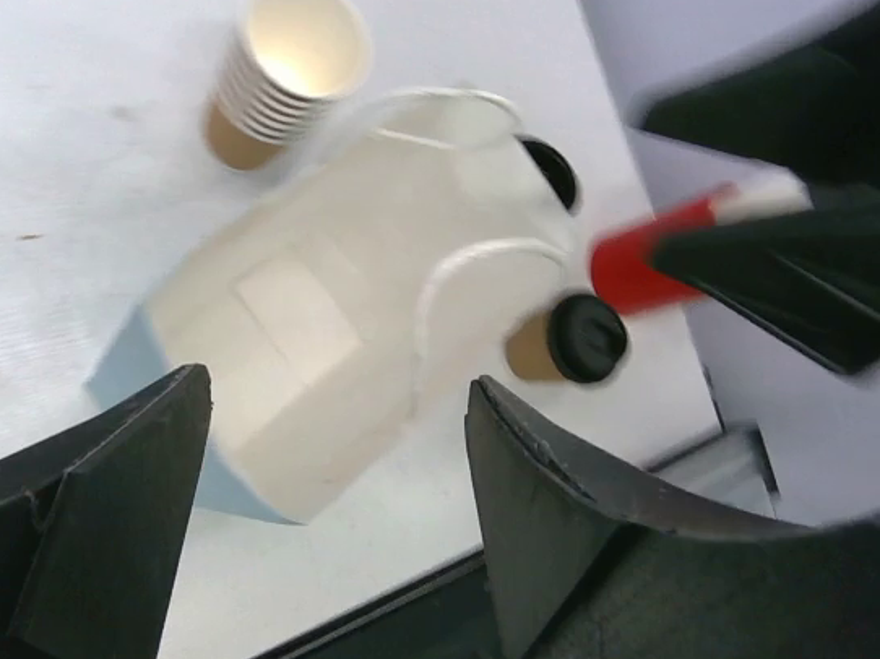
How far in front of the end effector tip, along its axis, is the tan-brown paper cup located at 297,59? About 37.7 cm along the axis.
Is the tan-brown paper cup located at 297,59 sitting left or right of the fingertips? Going by the photo, left.
